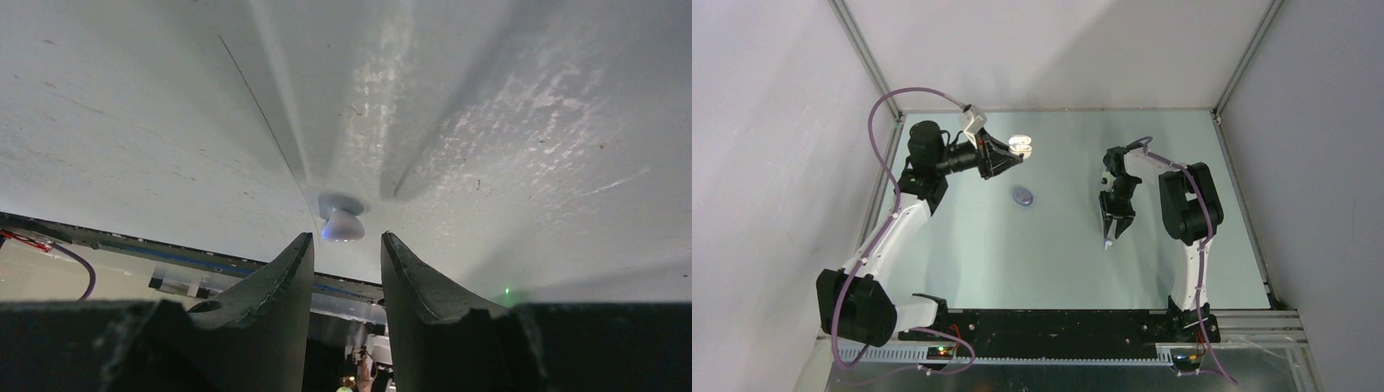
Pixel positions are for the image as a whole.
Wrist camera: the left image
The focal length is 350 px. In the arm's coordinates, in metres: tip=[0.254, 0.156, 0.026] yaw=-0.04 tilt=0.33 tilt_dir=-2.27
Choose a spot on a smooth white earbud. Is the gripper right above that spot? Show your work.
Smooth white earbud: at (342, 225)
Where the gripper would land: (350, 225)
Gap right in the picture ≈ -0.004 m
Gap up in the picture ≈ -0.002 m
Picture right, in the arm's axes = (cos(yaw), sin(yaw)) = (cos(-0.04), sin(-0.04)) = (0.999, -0.040)
Picture up, in the arm's axes = (-sin(yaw), cos(yaw)) = (0.040, 0.999)
Move = gap right × picture right + gap up × picture up = -0.004 × (0.999, -0.040) + (-0.002) × (0.040, 0.999) = (-0.004, -0.002) m
Target = tip + move = (0.254, 0.156) + (-0.004, -0.002) = (0.250, 0.154) m
Length of the move = √((-0.004)² + (-0.002)²) = 0.004 m
Lined up (within 0.02 m)? 0.004 < 0.02, so yes
